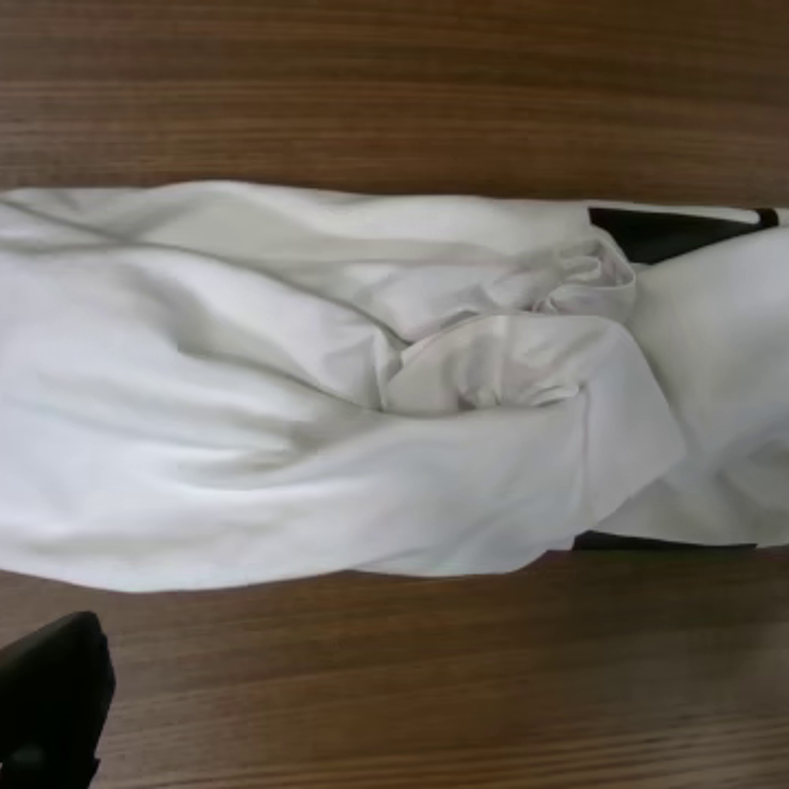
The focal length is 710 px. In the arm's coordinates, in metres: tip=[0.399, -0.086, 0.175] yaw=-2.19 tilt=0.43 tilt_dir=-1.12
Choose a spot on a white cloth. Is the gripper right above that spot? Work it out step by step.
White cloth: at (294, 382)
Spot straight below the gripper: (360, 461)
Offset right in the picture ~ -0.021 m
Offset up in the picture ~ 0.027 m
Picture right, in the arm's axes = (cos(yaw), sin(yaw)) = (cos(-2.19), sin(-2.19)) = (-0.580, -0.814)
Picture up, in the arm's axes = (-sin(yaw), cos(yaw)) = (0.814, -0.580)
Move = offset right * picture right + offset up * picture up = -0.021 * (-0.580, -0.814) + 0.027 * (0.814, -0.580) = (0.034, 0.001) m
Goal = tip + move = (0.399, -0.086) + (0.034, 0.001) = (0.433, -0.085) m
Length of the move = sqrt(0.034**2 + 0.001**2) = 0.034 m
Lined up (within 0.02 m)? 0.034 >= 0.02, so no
